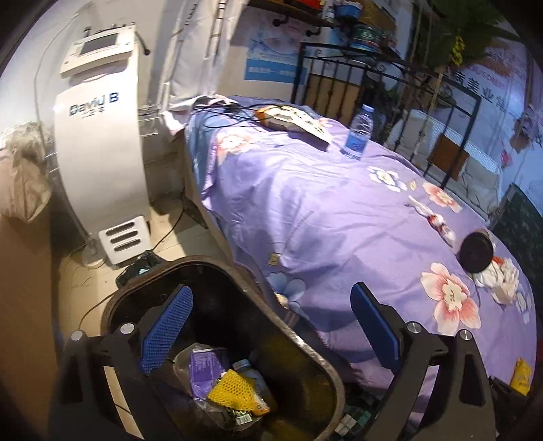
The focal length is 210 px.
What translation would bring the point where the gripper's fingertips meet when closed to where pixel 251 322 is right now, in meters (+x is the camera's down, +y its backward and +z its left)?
(0.104, -0.153, 0.031)

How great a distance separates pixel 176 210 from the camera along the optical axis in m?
1.236

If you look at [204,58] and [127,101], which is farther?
[204,58]

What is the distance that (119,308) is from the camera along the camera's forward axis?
209mm

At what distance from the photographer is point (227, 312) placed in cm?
33.7

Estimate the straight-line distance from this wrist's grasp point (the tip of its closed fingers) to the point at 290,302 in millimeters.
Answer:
236

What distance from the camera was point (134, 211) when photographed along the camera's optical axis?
30.74 inches

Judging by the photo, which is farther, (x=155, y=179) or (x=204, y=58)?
(x=155, y=179)

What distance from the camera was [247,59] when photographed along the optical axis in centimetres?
103.1

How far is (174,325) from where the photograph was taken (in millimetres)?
86

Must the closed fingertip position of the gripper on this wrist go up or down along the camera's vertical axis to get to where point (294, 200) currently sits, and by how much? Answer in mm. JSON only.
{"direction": "up", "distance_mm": 84}

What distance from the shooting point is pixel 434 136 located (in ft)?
4.556

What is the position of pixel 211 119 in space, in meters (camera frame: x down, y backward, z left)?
(-0.394, -0.659, 0.223)

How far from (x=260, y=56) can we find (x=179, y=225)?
1240 mm

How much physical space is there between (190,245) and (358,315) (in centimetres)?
108.2

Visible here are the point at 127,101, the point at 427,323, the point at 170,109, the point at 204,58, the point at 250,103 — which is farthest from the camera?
the point at 250,103

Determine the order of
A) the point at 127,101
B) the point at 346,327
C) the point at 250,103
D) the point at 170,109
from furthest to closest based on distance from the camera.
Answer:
the point at 250,103 > the point at 170,109 > the point at 127,101 > the point at 346,327

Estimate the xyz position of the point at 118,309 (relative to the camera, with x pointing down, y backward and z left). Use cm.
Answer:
(10.8, -20.7, 20.6)

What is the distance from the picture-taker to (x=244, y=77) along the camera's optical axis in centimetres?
111.8

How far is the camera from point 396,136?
1437mm

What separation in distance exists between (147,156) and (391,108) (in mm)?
2528

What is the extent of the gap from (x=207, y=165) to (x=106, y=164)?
423 millimetres

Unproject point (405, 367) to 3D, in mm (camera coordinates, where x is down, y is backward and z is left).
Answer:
(46, -46, -44)

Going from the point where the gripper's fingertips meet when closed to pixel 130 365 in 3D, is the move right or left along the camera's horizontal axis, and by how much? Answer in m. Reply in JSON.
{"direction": "left", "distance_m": 0.047}

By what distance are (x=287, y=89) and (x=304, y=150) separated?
119.3 cm

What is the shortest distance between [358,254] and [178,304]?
25.9 cm

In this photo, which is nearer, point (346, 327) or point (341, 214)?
point (346, 327)
